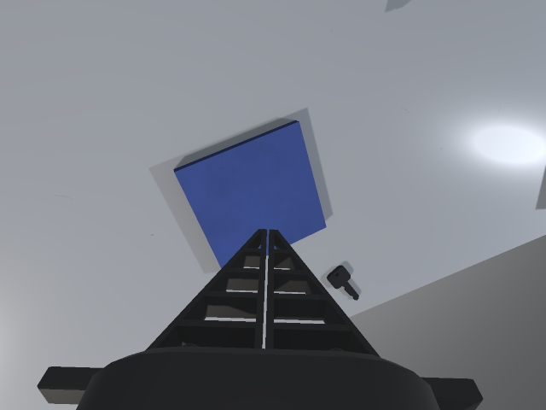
Q1. What is the depth value of the key at x=342, y=280?
A1. 288 millimetres

Q2. Between the spot at pixel x=46, y=340 and the spot at pixel x=115, y=26, which is further from where the shot was taken?
A2. the spot at pixel x=46, y=340

Q3. For this photo, is the spot at pixel x=346, y=284 or the tile at x=254, y=190 closer to the camera?
A3. the tile at x=254, y=190

Q4. How much further from the camera does the spot at pixel x=357, y=184 appear to be than the spot at pixel x=144, y=27?
A4. 87 millimetres

Q5. The key at x=342, y=280 and the tile at x=254, y=190: distance?
A5. 129 millimetres

Q6. Where along the depth axis is the spot at pixel x=353, y=146, counting from the camera?
A6. 243 millimetres

